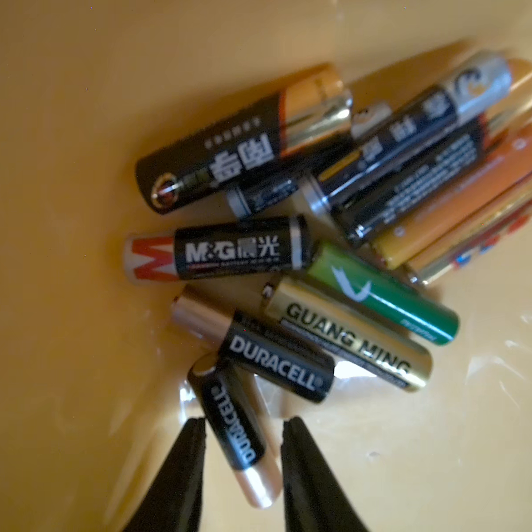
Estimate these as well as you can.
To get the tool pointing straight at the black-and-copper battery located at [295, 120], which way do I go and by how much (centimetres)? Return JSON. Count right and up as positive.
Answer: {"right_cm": 1.1, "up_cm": 8.4}
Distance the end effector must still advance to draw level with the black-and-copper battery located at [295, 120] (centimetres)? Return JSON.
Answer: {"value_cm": 0.8}
